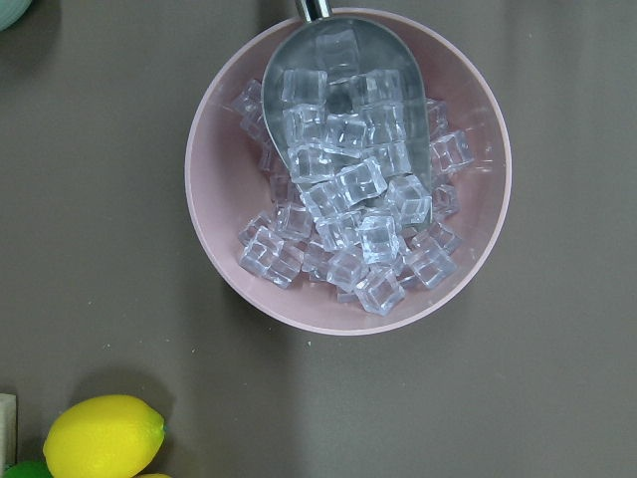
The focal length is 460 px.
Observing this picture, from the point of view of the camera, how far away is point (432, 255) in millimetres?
300

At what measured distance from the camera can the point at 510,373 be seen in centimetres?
37.6

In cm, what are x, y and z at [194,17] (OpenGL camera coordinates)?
(-10.3, 18.1, -37.8)

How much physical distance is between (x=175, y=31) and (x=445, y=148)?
24.0cm

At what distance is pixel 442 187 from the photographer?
333 mm

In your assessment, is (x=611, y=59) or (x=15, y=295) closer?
(x=611, y=59)

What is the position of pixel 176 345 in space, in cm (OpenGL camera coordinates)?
(-12.1, -9.1, -38.9)

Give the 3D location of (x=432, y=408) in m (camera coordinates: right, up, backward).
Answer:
(0.093, -0.142, -0.380)

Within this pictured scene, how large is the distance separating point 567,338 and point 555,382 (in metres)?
0.038

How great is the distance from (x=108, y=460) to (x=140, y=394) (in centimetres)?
6.6

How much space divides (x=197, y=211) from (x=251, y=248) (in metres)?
0.045

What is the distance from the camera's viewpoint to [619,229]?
14.45 inches

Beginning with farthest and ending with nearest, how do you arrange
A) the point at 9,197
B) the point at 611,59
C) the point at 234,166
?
the point at 9,197
the point at 611,59
the point at 234,166

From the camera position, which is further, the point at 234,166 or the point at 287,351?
the point at 287,351

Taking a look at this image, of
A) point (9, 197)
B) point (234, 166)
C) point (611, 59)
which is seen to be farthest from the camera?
point (9, 197)

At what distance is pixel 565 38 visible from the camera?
1.192 ft

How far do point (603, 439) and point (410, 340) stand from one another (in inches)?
6.97

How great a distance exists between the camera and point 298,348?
384 mm

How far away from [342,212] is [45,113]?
0.278 meters

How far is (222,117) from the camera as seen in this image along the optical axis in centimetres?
30.4

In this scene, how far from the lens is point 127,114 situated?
38.3 centimetres

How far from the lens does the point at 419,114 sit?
0.922 ft

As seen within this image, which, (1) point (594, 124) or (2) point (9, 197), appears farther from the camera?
(2) point (9, 197)
